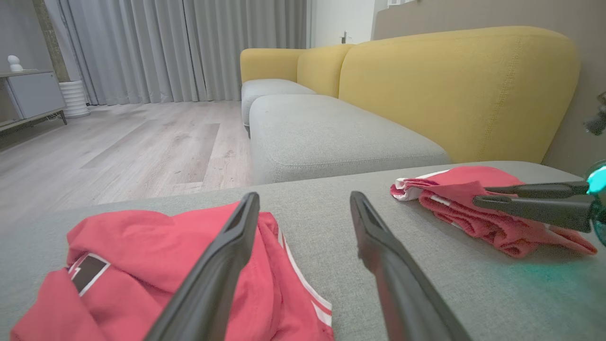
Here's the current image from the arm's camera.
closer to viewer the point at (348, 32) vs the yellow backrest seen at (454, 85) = the yellow backrest seen at (454, 85)
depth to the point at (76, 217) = 0.31 metres
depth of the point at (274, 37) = 3.11 metres
